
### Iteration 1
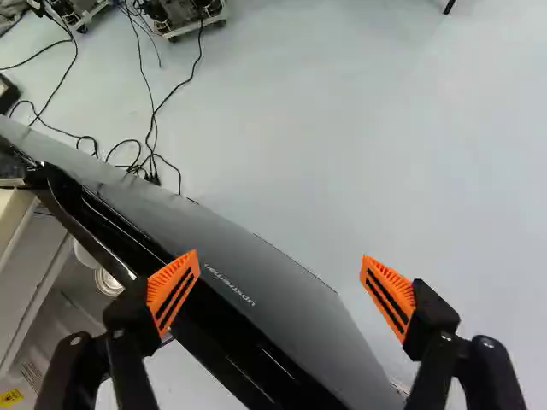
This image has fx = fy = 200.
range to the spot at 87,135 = 51in
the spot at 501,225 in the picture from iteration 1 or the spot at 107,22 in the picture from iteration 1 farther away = the spot at 107,22 in the picture from iteration 1

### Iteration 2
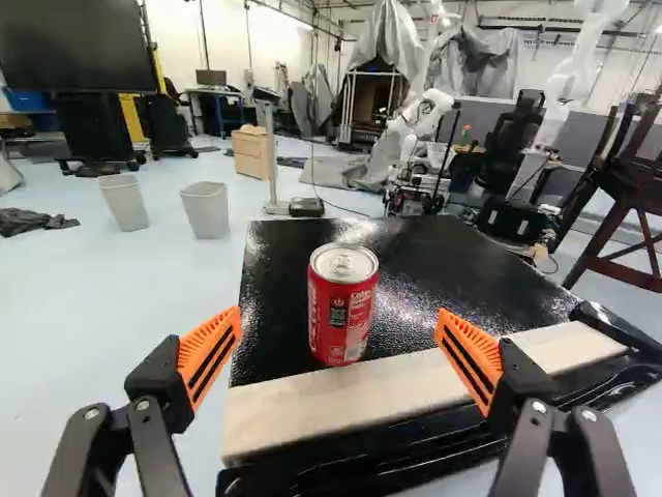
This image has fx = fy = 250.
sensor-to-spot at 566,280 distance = 66in
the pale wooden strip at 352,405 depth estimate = 8in
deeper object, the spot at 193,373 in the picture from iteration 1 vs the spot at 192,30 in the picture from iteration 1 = the spot at 192,30 in the picture from iteration 1
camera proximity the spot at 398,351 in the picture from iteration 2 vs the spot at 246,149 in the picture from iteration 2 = the spot at 398,351 in the picture from iteration 2
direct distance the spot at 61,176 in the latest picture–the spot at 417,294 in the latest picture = 183in
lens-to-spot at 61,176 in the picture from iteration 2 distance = 119in
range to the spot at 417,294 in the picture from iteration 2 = 13in
